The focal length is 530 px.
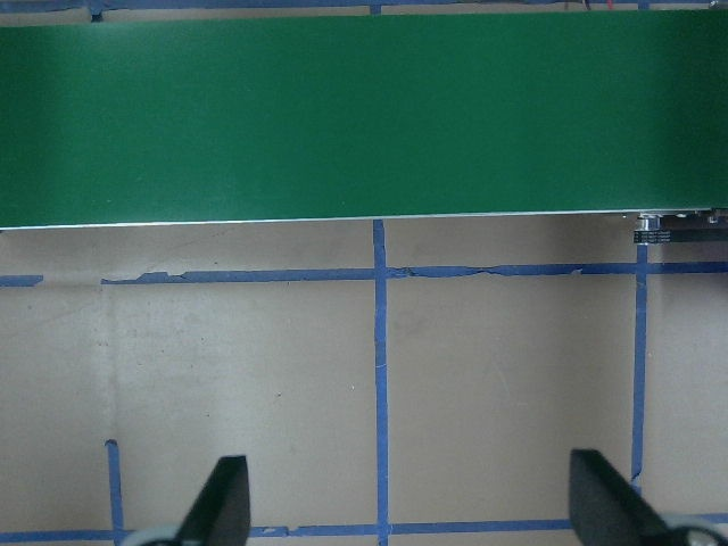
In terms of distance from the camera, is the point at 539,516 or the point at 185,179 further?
the point at 539,516

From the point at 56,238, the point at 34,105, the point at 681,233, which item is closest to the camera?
the point at 34,105

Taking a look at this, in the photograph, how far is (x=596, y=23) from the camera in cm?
39.0

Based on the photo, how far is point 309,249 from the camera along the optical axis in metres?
0.472

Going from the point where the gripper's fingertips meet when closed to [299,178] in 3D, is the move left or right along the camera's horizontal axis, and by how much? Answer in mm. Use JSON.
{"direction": "left", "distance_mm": 62}

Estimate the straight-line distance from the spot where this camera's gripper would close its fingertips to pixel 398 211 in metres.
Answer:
0.259

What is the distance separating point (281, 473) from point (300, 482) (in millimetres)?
20

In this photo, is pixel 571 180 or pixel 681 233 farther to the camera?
pixel 681 233

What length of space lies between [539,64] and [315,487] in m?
0.407

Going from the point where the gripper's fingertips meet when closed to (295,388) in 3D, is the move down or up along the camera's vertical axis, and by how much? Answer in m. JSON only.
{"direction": "down", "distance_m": 0.048}

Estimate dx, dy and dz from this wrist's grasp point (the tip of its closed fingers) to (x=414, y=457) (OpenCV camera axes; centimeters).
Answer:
(3.3, 11.3, 32.9)

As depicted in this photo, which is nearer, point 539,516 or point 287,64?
point 287,64

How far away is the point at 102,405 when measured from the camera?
0.481 metres

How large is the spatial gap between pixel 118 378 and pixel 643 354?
47.8 centimetres

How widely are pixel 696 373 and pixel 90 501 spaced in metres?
0.573

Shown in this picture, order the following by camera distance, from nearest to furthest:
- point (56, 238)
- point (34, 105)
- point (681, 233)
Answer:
point (34, 105)
point (681, 233)
point (56, 238)

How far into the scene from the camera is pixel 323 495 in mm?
491

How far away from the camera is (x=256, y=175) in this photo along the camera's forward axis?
1.298ft

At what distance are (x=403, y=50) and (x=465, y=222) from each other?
15.6cm

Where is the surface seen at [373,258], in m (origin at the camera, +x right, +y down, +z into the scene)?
(0.006, -0.013, 0.473)

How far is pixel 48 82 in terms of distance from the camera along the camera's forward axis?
391 millimetres

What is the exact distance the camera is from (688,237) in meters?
0.427

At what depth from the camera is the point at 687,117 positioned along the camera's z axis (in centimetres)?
39.7

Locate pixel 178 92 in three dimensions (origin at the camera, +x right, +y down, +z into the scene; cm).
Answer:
(-14.0, -13.4, 39.2)

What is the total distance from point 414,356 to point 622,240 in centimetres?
21.4

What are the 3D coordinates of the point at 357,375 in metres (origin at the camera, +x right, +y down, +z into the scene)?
(-0.008, 0.094, 0.482)

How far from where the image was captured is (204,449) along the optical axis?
0.486m
